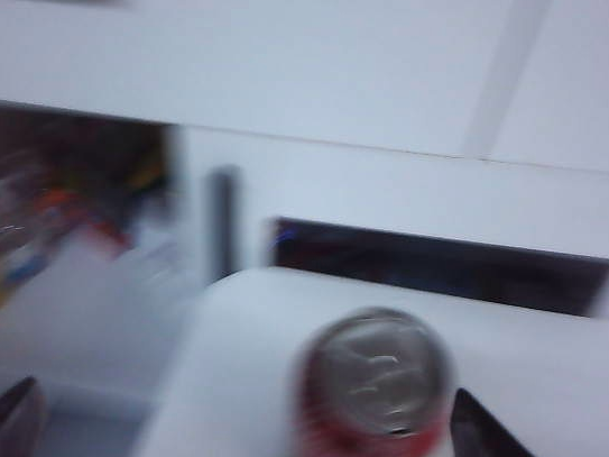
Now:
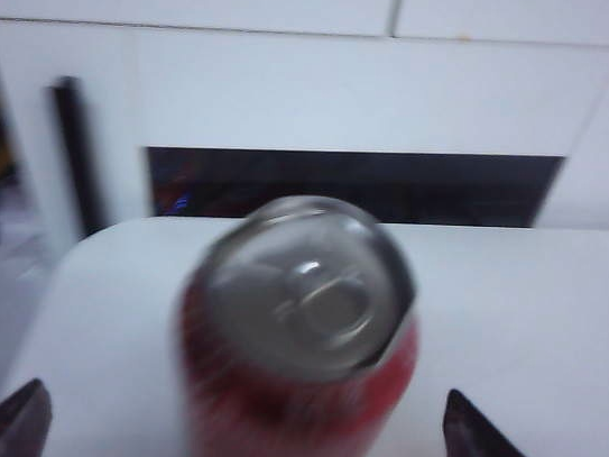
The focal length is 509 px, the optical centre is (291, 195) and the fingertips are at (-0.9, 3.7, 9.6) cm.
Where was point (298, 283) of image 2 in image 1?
[374, 368]
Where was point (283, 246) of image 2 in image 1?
[367, 340]
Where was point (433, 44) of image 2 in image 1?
[513, 166]
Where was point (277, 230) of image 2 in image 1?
[367, 329]
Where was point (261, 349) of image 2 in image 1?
[347, 408]
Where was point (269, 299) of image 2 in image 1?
[355, 375]
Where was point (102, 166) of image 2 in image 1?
[244, 226]
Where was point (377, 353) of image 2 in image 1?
[420, 421]
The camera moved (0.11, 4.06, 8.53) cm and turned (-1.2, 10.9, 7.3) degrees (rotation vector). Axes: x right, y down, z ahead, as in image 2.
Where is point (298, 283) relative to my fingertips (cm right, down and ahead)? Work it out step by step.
In image 1: (374, 368)
Lens distortion: small
Without the rotation = (374, 368) rotated by (1.2, -10.9, -7.3) degrees = (297, 348)
Shift in y = 348 - 283 = 65 px
Pixels from centre = 348 - 195 = 153 px
Depth = (focal length × move down - pixels from centre × move ahead) / shift = (509 × 4.06 - 153 × 8.53) / 65 = (2066.54 - 1305.09) / 65 = 761.45 / 65 = 11.7 cm
Right of the camera = (x - centre x) × depth / focal length = (298 - 291) × 11.7 / 509 = 0.2 cm
Down from the camera = (y - centre y) × depth / focal length = (283 - 195) × 11.7 / 509 = 2.0 cm
Offset = (right, down, depth) - fingertips = (0.2, 2.0, 11.7) - (-0.9, 3.7, 9.6) = (1.1, -1.7, 2.1) cm
Between the fingers? no
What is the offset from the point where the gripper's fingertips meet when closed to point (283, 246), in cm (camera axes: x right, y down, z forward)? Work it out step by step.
In image 1: (367, 340)
Lens distortion: small
Without the rotation = (367, 340) rotated by (1.2, -10.9, -7.3) degrees = (286, 322)
Shift in y = 322 - 246 = 76 px
Pixels from centre = 322 - 195 = 127 px
Depth = (focal length × move down - pixels from centre × move ahead) / shift = (509 × 4.06 - 127 × 8.53) / 76 = (2066.54 - 1083.31) / 76 = 983.23 / 76 = 12.9 cm
Right of the camera = (x - centre x) × depth / focal length = (283 - 291) × 12.9 / 509 = -0.2 cm
Down from the camera = (y - centre y) × depth / focal length = (246 - 195) × 12.9 / 509 = 1.3 cm
Offset = (right, down, depth) - fingertips = (-0.2, 1.3, 12.9) - (-0.9, 3.7, 9.6) = (0.7, -2.4, 3.3) cm
Between the fingers? no
